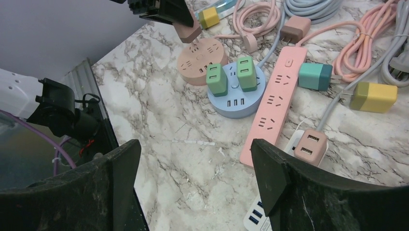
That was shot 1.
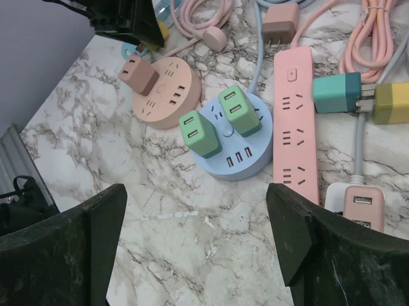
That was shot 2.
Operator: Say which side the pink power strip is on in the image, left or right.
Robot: right
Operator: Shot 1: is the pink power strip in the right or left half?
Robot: right
